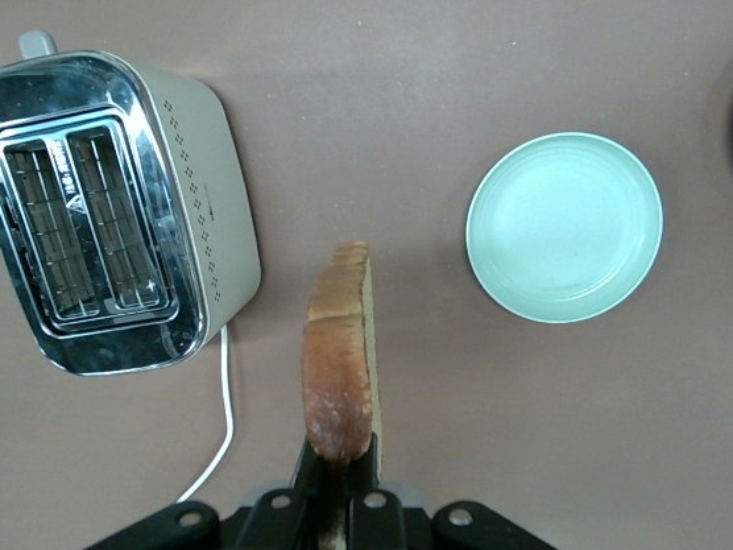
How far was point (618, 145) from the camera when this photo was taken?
495 millimetres

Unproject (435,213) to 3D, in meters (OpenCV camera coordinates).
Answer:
(0.075, -0.067, 0.549)

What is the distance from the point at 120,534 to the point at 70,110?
0.353 metres

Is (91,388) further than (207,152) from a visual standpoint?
Yes

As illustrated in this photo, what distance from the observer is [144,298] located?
413 mm

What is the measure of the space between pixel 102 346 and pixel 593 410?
1.711 ft

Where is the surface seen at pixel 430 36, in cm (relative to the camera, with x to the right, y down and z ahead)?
(6.4, -23.9, 50.5)

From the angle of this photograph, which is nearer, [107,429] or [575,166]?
[575,166]

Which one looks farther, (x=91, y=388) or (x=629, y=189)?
(x=91, y=388)

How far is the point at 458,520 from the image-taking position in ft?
0.353

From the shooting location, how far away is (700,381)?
1.882 ft

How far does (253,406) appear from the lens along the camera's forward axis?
2.049 ft

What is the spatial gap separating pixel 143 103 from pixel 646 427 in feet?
2.032

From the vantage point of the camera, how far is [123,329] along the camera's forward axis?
0.411 metres

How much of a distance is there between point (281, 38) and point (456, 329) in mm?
362

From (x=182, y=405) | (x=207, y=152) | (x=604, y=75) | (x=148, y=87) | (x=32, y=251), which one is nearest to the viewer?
(x=148, y=87)

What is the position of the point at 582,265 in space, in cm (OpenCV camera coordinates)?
(23.2, -1.0, 54.6)

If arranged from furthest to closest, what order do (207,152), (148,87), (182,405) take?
(182,405) → (207,152) → (148,87)

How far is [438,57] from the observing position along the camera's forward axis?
509 mm

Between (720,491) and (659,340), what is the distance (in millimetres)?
212

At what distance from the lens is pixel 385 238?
56.1cm

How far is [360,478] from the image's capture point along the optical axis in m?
0.132

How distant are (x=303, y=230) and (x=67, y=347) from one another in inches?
9.97
